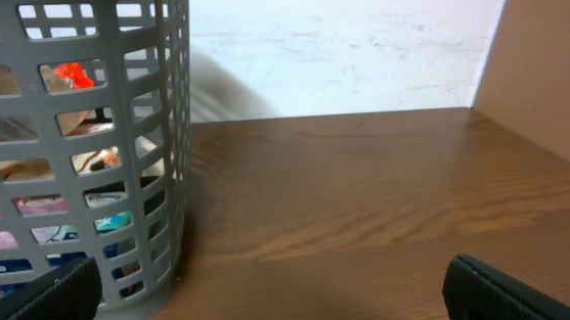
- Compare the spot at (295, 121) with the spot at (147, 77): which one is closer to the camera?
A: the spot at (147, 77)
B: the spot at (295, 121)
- A
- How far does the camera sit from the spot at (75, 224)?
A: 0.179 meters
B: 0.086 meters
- A
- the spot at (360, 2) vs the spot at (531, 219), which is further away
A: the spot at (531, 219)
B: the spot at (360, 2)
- B
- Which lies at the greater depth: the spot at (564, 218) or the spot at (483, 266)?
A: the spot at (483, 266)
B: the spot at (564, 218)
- B
